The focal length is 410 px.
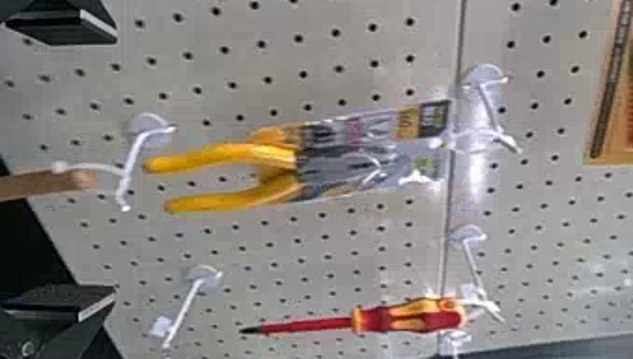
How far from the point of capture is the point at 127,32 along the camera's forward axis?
0.974ft

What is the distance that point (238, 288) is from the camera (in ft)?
1.50

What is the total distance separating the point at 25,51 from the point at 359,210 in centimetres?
31.8

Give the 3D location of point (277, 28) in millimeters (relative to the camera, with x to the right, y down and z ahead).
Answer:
(-30, -116, 306)

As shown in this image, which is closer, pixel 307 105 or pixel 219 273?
pixel 307 105

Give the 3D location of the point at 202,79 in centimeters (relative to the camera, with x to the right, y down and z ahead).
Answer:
(-9.3, -8.1, 32.2)

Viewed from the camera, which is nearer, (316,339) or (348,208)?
(348,208)

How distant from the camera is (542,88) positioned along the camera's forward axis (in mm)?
353

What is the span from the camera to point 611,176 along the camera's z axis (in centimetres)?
41.1

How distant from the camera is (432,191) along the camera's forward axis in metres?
0.41

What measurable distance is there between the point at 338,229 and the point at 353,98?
0.469 feet

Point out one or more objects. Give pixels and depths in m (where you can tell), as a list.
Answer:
- yellow handles [211, 161]: 0.253 m
- pliers [299, 167]
- pegboard [295, 62]: 0.322 m

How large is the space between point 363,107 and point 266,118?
0.276 feet

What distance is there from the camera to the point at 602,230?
1.477 feet

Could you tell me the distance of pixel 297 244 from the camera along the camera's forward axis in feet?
1.40

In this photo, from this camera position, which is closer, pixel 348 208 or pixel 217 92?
pixel 217 92

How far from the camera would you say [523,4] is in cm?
31.2

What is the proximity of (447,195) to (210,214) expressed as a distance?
0.24 meters
